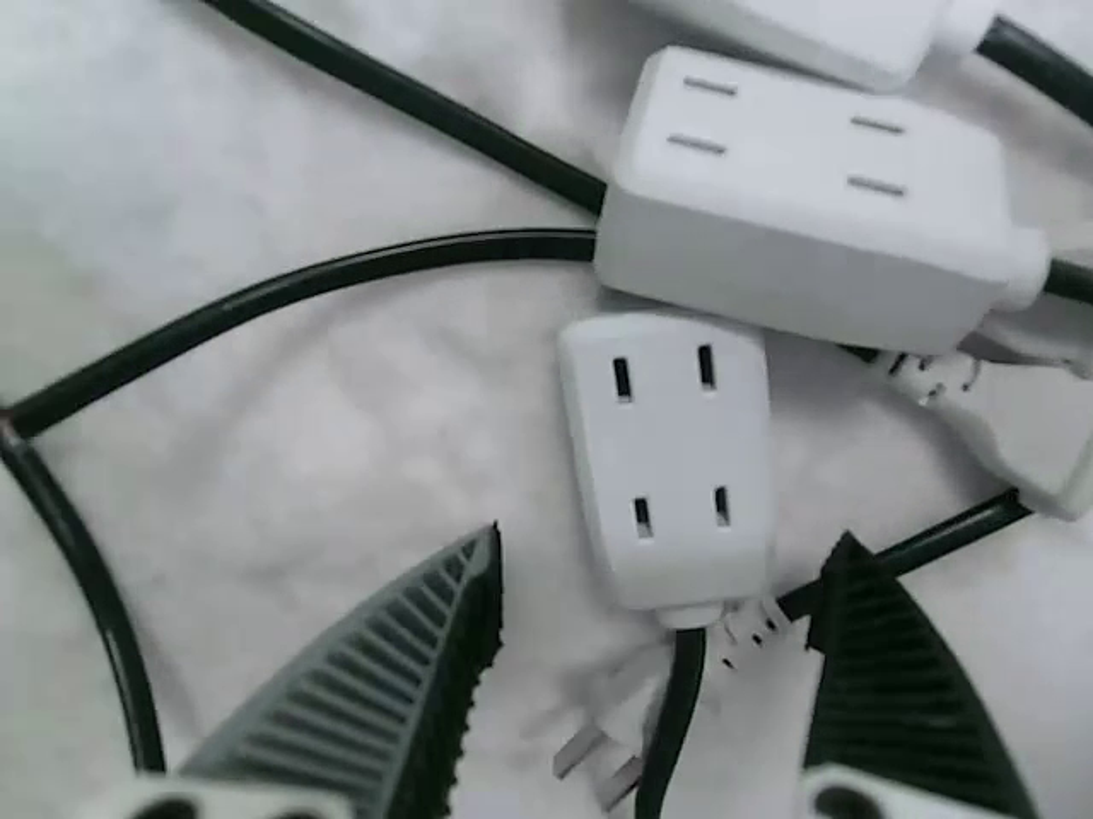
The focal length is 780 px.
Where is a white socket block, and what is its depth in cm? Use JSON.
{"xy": [658, 412], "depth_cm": 10.7}
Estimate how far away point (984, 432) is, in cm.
11.2
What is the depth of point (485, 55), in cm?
10.4
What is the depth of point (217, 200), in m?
0.11
